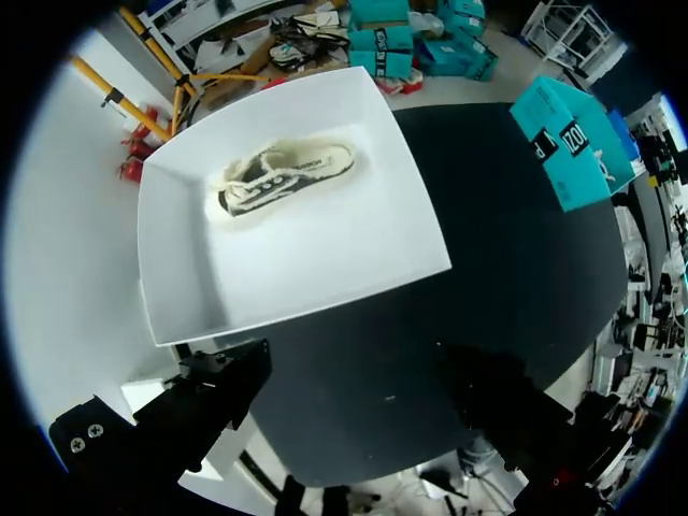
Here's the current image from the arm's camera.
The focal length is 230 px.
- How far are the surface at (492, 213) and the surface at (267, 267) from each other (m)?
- approximately 0.404 m
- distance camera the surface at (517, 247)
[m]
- approximately 0.344 m
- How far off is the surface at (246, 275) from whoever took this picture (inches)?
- approximately 13.6 in
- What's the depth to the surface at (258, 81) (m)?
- approximately 1.193 m
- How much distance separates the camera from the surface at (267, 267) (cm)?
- approximately 34.6 cm
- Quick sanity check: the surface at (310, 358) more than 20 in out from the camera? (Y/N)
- N
